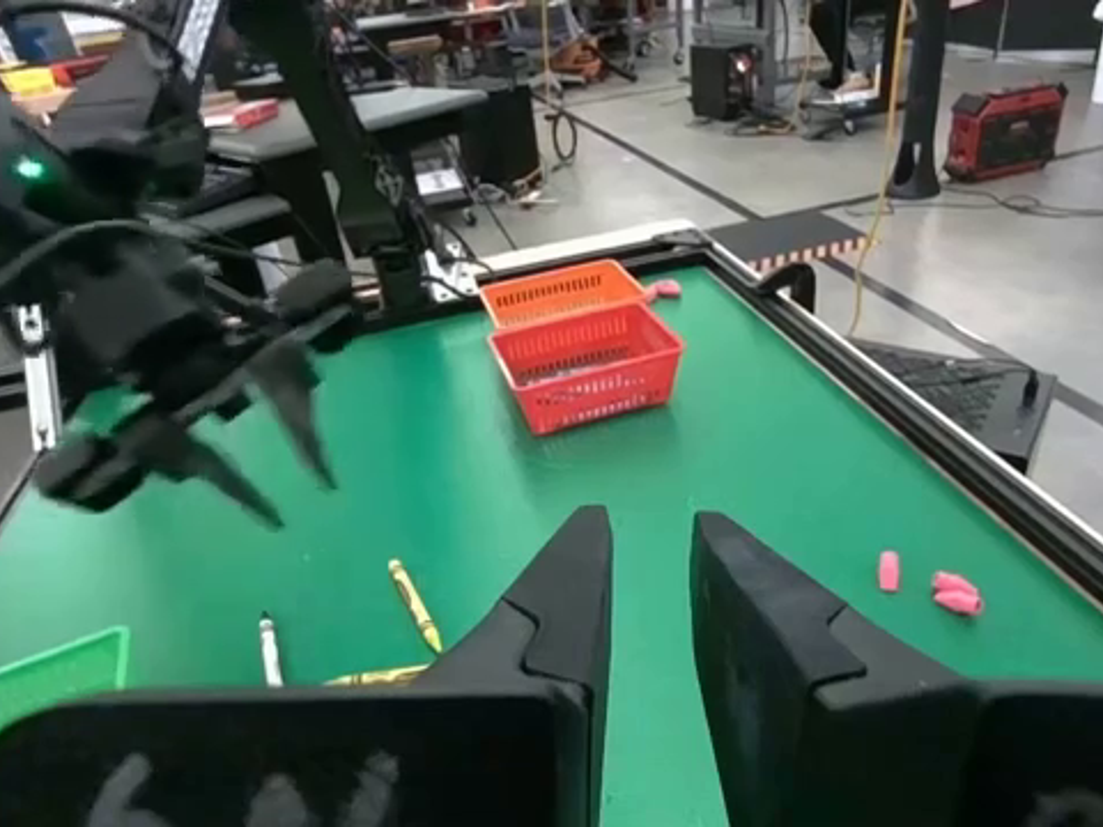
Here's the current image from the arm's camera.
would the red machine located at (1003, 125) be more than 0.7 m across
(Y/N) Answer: N
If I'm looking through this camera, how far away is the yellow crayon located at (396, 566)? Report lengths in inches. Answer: The camera is 20.2 in from the yellow crayon located at (396, 566).
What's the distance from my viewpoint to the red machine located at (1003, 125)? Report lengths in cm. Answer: The camera is 335.1 cm from the red machine located at (1003, 125).
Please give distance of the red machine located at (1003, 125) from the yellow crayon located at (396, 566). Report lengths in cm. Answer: Estimated: 377.3 cm.
